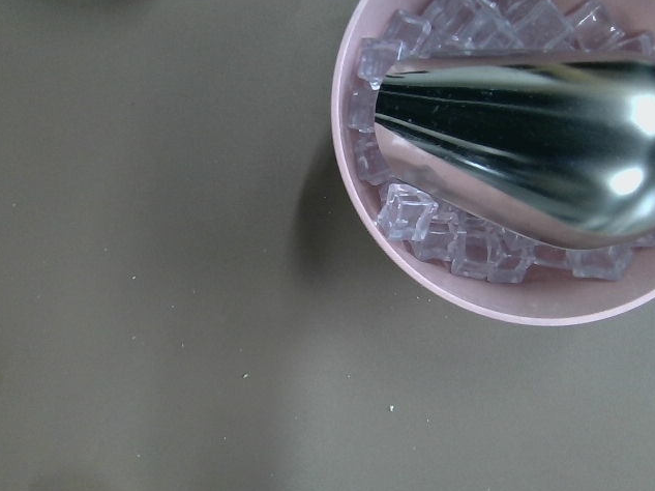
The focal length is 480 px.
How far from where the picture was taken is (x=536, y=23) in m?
0.26

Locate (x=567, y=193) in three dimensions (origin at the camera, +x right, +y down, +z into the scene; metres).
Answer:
(0.108, -0.024, 0.216)

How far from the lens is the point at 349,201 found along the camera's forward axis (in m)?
0.32

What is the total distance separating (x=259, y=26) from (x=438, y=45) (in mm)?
126

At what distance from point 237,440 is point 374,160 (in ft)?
0.67

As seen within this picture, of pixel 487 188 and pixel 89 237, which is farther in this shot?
pixel 89 237

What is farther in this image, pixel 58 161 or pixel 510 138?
pixel 58 161

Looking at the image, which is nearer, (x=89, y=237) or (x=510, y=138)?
(x=510, y=138)

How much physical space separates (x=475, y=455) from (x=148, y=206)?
0.895ft

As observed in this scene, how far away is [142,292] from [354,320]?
5.59 inches

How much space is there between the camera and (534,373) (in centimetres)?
31.8

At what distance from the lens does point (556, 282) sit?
0.26m

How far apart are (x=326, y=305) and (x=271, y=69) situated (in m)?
0.16

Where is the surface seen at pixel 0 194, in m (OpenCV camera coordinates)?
(-0.217, -0.034, 0.317)

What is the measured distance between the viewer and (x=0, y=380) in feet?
1.04

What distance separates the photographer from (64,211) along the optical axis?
12.48 inches

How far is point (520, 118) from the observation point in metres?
0.22

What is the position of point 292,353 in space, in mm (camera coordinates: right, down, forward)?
(-23, 72, 318)

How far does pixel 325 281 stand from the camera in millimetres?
318

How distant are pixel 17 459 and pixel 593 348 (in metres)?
0.39

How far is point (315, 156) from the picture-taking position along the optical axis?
12.49 inches
